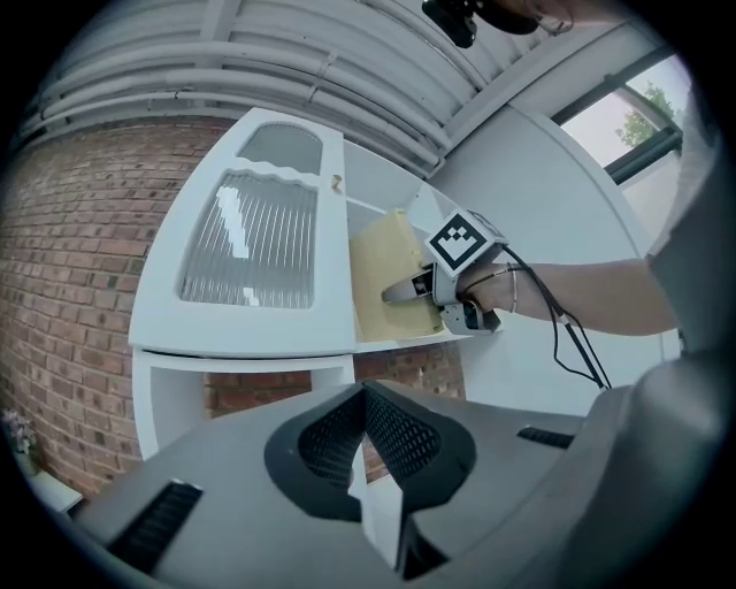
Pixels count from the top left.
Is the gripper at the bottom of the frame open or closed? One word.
Closed
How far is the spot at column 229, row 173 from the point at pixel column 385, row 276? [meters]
approximately 0.346 m
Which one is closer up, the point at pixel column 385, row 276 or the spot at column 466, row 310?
the spot at column 466, row 310
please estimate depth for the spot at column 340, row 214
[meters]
approximately 0.313 m
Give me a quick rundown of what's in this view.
A white cabinet with a ribbed glass door stands against a brick wall, under a white ceiling with pipes running along it. A person's arm reaches in from the right with a device carrying a black and white square marker, touching a pale yellow panel-like item at the cabinet. The dark jaws of the camera's own gripper are at the bottom.
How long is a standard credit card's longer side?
A standard credit card is about 85.6 mm long.
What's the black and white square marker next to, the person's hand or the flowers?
the person's hand
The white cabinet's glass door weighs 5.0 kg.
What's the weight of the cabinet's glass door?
The cabinet's glass door weighs 5.0 kg.
